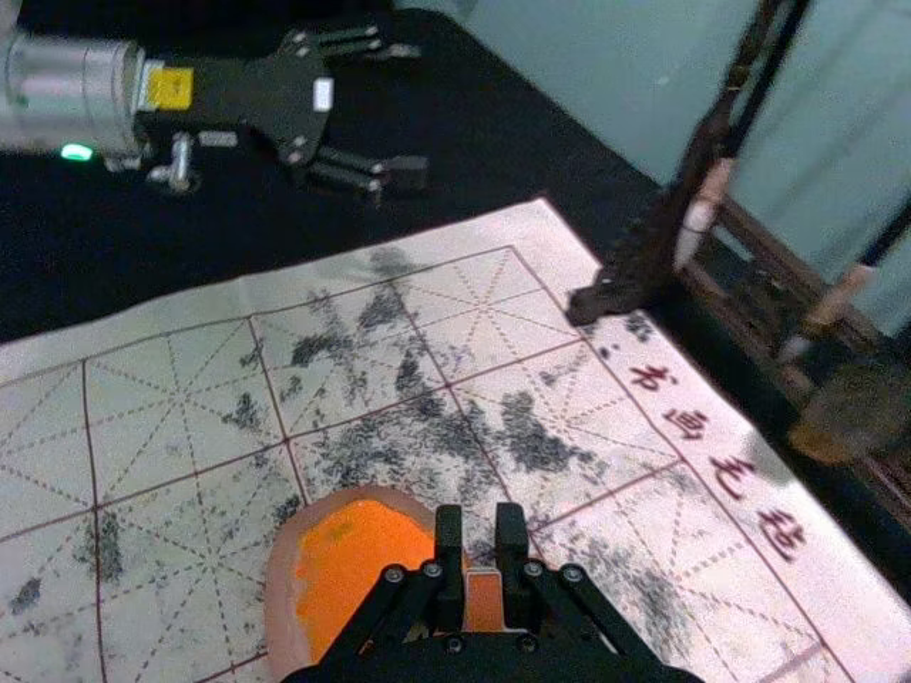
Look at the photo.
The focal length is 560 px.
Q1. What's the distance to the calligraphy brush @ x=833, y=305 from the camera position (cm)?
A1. 23.4

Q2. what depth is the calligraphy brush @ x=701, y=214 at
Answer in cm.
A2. 29.3

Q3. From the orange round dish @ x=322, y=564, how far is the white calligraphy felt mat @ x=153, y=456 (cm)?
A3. 12.0

